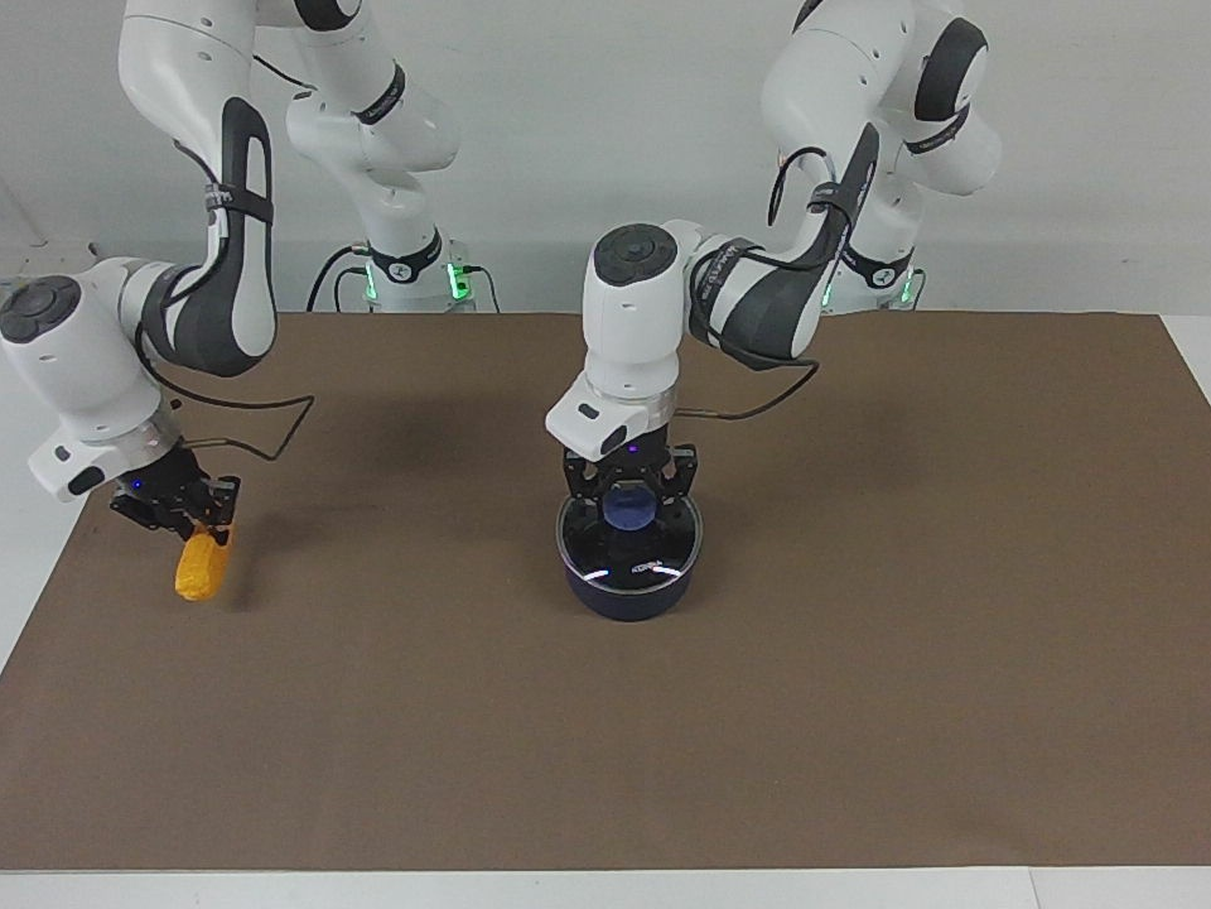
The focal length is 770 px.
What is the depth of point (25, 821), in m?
0.79
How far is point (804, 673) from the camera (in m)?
0.90
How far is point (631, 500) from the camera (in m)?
0.88
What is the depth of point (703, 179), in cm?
178.2
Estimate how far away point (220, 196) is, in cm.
71.1
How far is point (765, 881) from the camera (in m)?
0.77
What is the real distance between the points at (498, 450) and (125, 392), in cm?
47.1
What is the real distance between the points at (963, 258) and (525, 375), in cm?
136.1
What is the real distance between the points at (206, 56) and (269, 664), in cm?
63.7
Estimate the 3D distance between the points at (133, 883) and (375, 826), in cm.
23.6
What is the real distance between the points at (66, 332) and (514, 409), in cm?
57.3
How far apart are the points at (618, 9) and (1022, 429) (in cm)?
106.7
